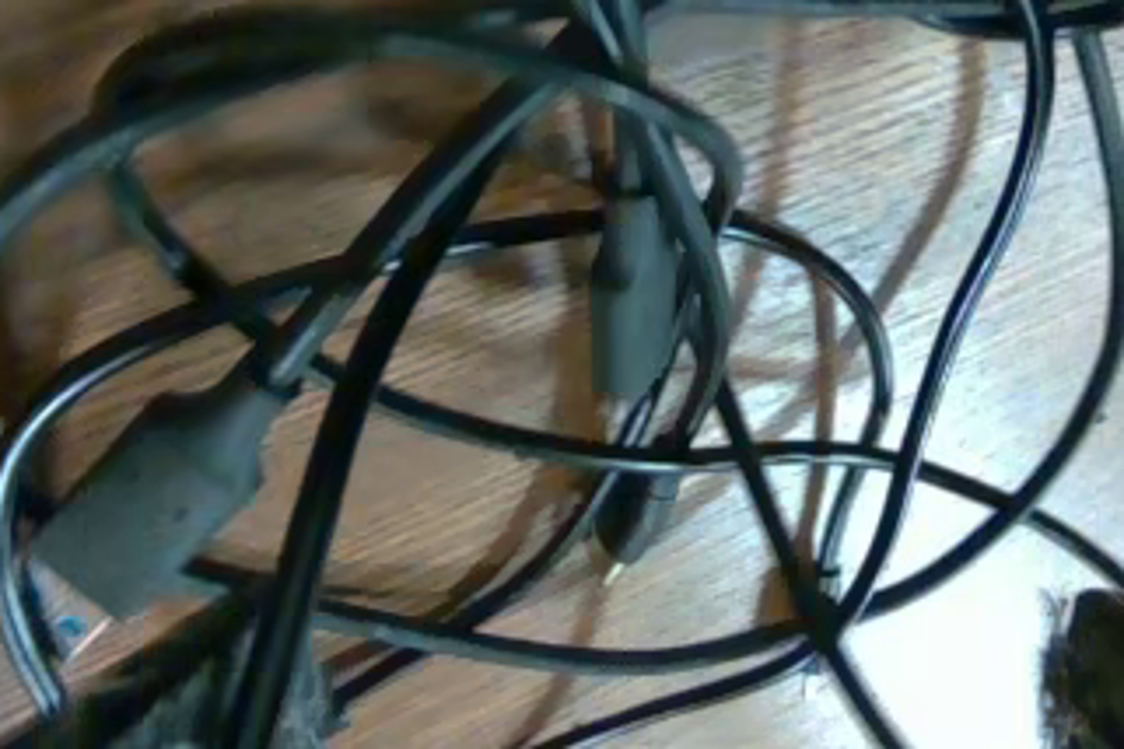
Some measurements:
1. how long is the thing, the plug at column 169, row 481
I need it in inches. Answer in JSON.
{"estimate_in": 1.2}
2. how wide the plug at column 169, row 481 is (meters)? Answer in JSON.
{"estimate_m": 0.015}
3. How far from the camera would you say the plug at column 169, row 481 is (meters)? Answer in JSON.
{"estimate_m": 0.129}
